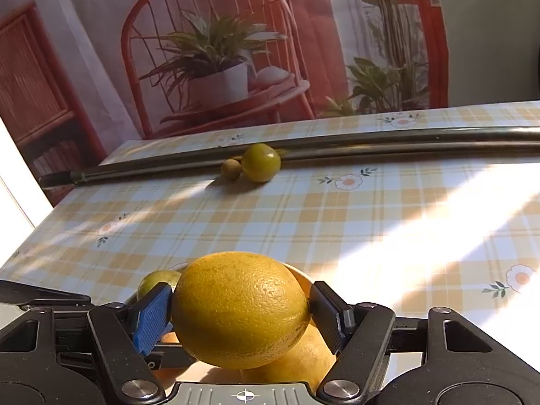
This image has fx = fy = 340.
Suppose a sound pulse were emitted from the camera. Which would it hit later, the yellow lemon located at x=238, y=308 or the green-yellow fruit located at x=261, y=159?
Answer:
the green-yellow fruit
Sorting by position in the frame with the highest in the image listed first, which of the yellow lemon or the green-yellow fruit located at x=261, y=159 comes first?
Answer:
the green-yellow fruit
